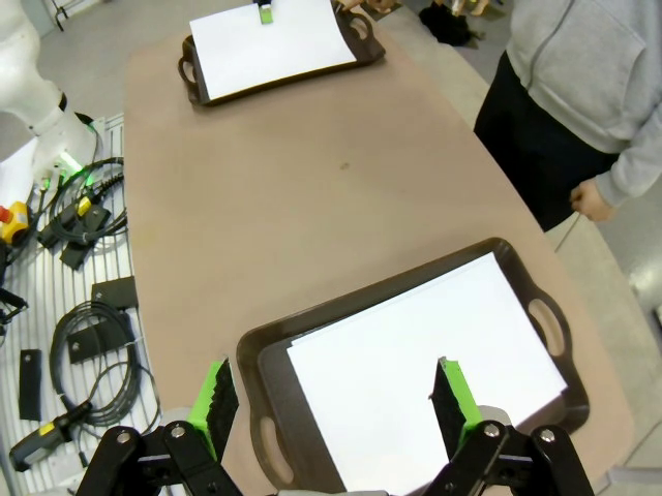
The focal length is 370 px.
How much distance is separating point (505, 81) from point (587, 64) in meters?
0.23

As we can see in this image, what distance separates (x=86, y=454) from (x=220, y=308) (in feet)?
1.37

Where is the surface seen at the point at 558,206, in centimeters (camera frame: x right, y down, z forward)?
(51.5, -12.3, 74.4)

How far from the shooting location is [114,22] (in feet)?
8.35

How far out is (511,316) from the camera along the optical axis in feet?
1.50

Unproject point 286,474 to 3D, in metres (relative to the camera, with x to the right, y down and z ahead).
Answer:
(-0.055, 0.251, 0.384)

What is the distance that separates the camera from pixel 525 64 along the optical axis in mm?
548

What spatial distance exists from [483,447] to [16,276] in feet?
3.22

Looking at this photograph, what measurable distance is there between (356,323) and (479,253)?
193 millimetres

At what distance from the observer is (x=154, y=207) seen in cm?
55.2

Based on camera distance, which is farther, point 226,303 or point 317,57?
point 317,57

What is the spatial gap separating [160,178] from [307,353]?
1.267 feet

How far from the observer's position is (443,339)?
450 millimetres

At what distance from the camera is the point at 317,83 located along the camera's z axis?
2.157ft

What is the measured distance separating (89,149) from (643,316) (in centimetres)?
224.8

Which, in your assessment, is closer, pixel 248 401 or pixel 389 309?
pixel 248 401

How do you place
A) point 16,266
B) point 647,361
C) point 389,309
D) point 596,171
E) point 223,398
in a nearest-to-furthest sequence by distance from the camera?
point 223,398 → point 389,309 → point 596,171 → point 16,266 → point 647,361

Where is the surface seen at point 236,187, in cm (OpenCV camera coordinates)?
(-15.1, -11.2, 56.0)

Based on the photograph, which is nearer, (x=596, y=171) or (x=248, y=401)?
(x=248, y=401)

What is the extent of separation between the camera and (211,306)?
1.584 feet

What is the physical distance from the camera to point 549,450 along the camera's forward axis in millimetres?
77

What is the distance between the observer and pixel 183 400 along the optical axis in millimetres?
430

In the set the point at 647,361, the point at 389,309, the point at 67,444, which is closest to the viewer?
the point at 389,309
